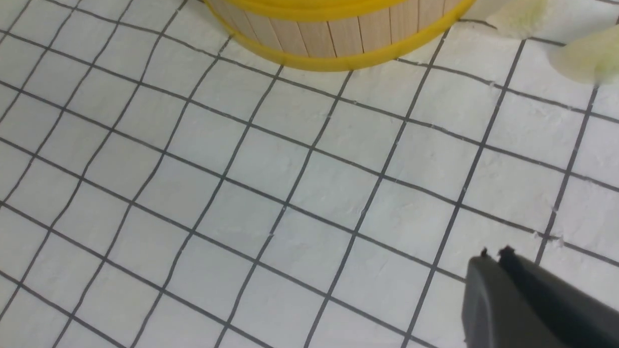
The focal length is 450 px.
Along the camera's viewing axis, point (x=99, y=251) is 30.4 cm out.
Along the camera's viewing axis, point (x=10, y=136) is 35.3 cm out.
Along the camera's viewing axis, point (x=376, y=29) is 27.6 cm out.
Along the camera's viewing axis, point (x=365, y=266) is 26.3 cm out.
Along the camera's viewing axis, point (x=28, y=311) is 30.0 cm out.
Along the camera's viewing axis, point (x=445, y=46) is 30.1 cm out.
